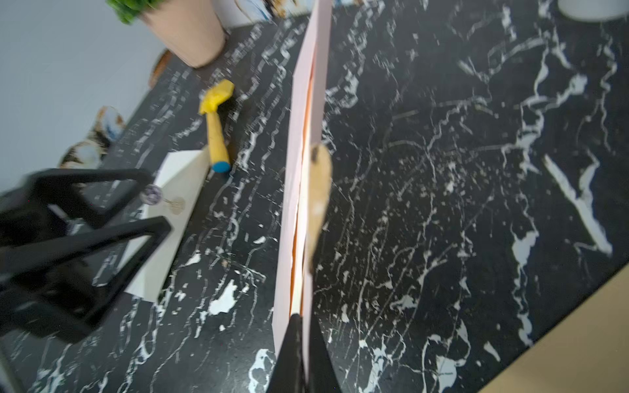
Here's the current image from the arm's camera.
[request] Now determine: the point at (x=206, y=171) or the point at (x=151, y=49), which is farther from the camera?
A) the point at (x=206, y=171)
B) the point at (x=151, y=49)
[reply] B
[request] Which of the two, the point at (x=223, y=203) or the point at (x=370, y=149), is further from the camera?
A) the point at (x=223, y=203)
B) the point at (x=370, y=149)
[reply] A
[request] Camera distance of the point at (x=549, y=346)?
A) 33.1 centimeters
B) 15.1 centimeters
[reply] B
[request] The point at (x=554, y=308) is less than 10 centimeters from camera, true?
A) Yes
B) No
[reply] B
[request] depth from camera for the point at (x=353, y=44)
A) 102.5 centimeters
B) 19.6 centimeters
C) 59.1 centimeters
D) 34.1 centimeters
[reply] D
